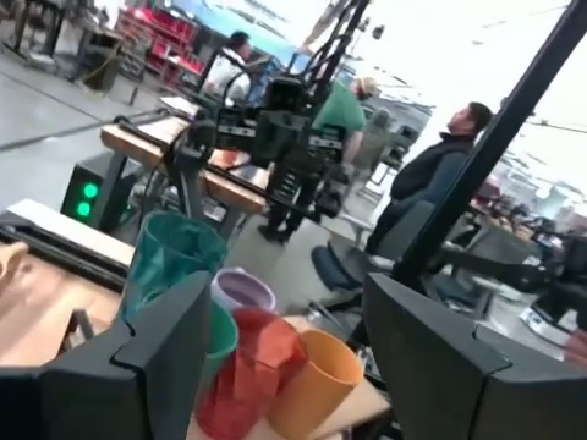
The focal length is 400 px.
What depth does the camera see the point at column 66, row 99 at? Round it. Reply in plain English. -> From where the picture was taken, the point at column 66, row 99 is about 454 cm away.
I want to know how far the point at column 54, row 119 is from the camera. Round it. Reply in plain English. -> Judging by eye, the point at column 54, row 119 is 381 cm from the camera.
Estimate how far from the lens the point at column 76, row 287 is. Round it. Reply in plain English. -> The estimated depth of the point at column 76, row 287 from the camera is 69 cm.
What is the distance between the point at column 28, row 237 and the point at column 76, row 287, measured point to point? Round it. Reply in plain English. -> The direct distance between the point at column 28, row 237 and the point at column 76, row 287 works out to 15 cm.
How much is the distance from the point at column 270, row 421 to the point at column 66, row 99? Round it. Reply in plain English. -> The actual distance between the point at column 270, row 421 and the point at column 66, row 99 is close to 520 cm.
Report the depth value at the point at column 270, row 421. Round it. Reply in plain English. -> The z-distance from the camera to the point at column 270, row 421 is 44 cm.
